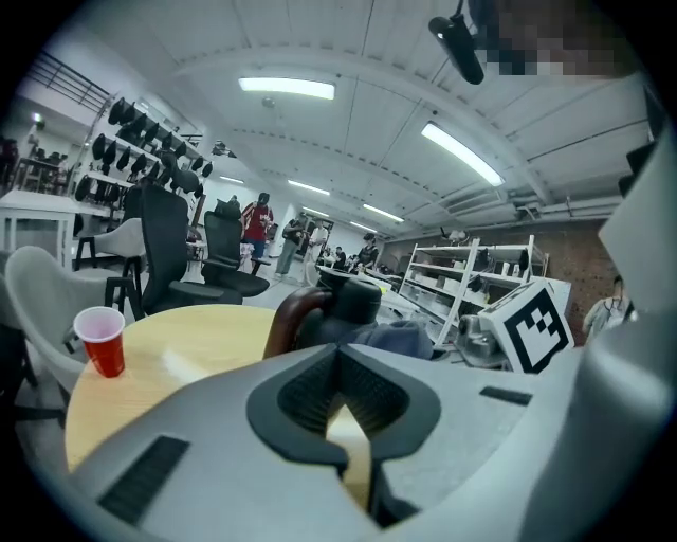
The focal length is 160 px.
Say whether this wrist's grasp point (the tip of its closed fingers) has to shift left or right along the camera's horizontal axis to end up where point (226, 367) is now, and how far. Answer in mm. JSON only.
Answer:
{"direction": "left", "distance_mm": 205}

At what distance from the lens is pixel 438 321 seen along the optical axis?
2.55 metres

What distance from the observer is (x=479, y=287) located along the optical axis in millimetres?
1965

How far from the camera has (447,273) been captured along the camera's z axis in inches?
116.57

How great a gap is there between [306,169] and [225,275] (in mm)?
3939

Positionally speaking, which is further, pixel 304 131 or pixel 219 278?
pixel 304 131

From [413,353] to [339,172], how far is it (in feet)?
14.04

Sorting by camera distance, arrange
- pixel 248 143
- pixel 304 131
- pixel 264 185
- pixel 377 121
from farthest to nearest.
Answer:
pixel 264 185, pixel 248 143, pixel 304 131, pixel 377 121

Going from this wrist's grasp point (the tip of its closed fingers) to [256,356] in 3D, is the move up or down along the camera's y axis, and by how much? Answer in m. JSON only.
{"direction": "down", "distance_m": 0.132}

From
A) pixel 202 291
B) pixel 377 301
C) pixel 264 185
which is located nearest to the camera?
pixel 377 301

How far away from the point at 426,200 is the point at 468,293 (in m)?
2.14

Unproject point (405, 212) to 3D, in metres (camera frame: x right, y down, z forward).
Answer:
(2.100, -1.664, 4.470)

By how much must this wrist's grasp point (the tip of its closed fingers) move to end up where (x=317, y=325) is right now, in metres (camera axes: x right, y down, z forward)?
(-0.029, 0.016, 0.072)

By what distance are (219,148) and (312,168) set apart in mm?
4203

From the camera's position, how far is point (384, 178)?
2.96 metres

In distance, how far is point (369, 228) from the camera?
5323 mm

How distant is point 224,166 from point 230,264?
19.654 ft

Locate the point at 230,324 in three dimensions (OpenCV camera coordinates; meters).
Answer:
(-0.260, 0.140, 0.339)

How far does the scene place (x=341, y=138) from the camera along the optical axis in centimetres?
238.3

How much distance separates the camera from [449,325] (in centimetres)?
212.4

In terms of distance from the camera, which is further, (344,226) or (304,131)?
(344,226)

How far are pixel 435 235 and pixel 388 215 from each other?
5.130ft

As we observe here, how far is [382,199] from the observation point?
14.362ft

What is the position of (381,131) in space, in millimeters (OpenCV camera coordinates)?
(677, -2030, 1927)

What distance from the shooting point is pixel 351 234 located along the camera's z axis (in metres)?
5.46

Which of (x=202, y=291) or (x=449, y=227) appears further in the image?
(x=449, y=227)

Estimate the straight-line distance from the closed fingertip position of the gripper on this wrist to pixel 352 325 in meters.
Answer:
0.08
